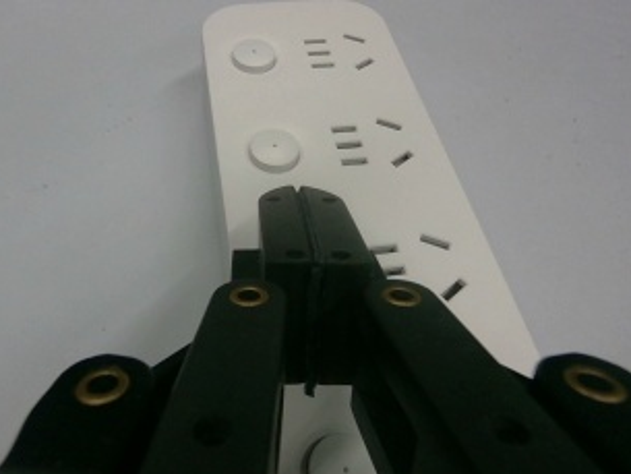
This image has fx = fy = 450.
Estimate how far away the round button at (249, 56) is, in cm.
15.3
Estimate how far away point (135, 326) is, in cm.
13.5
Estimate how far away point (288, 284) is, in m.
0.08
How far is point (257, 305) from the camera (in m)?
0.07
